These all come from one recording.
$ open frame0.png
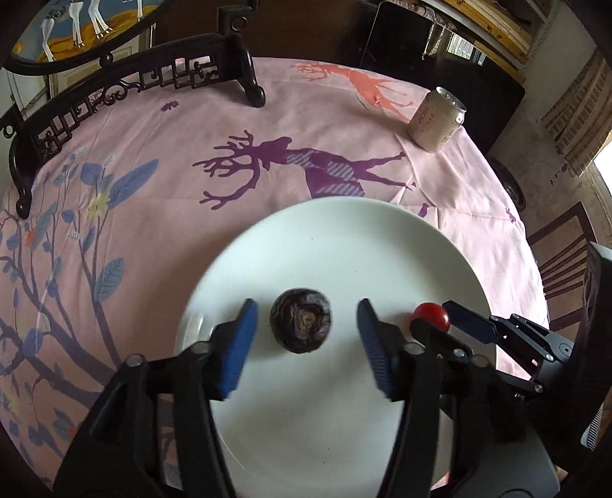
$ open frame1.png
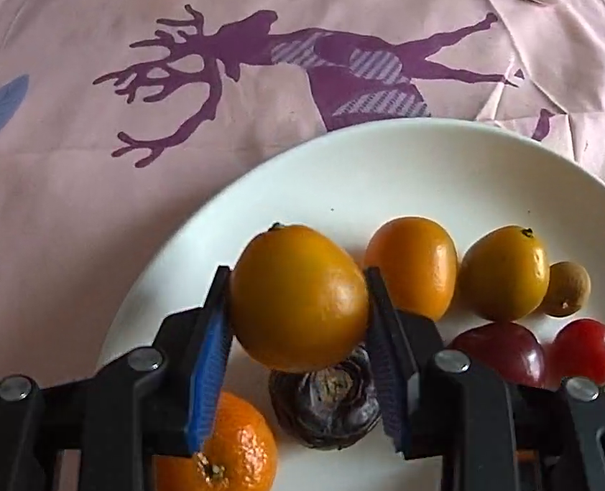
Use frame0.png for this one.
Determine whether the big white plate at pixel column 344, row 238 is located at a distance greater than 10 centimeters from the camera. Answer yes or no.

Yes.

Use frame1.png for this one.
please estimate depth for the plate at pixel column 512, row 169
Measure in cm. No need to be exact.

18

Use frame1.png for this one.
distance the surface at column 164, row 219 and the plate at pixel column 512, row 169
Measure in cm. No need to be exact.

15

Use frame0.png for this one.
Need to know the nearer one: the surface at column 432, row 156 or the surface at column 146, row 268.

surface at column 146, row 268

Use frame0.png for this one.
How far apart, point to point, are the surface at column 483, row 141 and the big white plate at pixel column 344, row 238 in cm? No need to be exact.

141

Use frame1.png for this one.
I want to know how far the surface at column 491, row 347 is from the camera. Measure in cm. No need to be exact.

14

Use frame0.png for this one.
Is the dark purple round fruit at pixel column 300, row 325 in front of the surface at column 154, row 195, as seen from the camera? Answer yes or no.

Yes.

